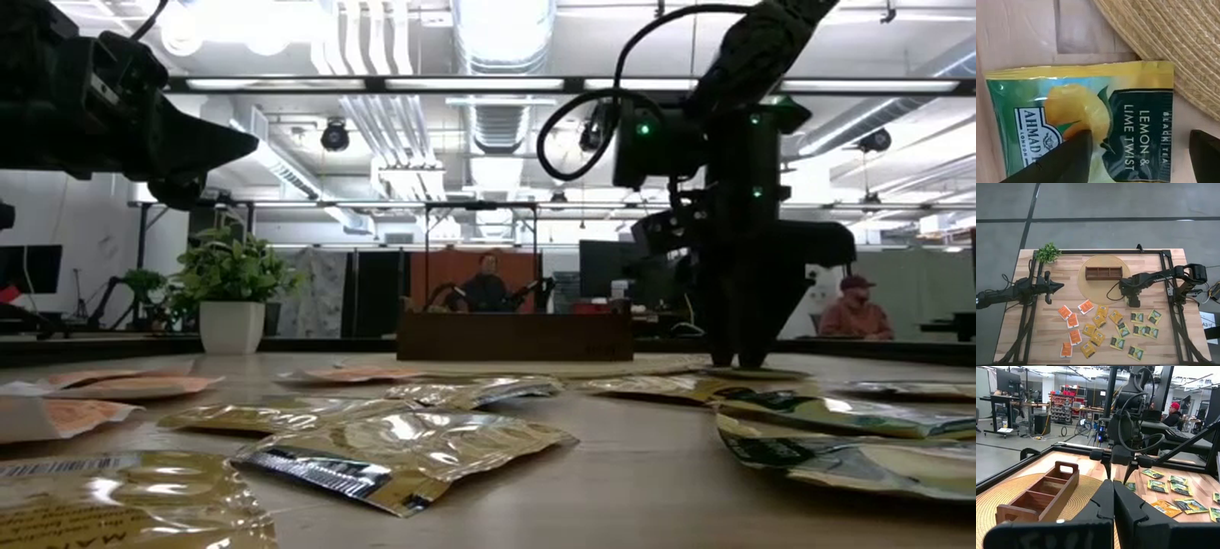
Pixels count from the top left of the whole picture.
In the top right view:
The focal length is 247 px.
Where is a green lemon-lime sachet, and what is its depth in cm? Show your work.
Position in the image: (1100, 137)
Endpoints: (999, 133), (1171, 133)
Apparent span = 1171 - 999 = 172 px
True span ~ 7.3 cm
Distance = focal length * true span / apparent span = 247 * 7.3 / 172 = 10.5 cm
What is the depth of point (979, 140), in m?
0.110
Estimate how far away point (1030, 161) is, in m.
0.107
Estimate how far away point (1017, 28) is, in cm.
9.7
